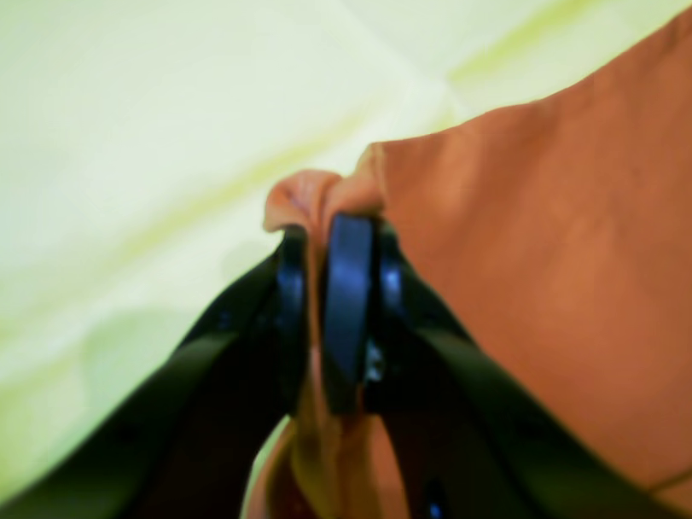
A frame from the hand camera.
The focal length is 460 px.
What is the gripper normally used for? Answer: It is used to grasp and hold objects.
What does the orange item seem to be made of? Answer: Fabric
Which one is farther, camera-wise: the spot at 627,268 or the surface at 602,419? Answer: The spot at 627,268.
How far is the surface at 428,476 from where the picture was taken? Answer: 7.8cm.
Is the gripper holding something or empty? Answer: Holding something
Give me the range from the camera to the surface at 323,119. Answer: 21.2cm.
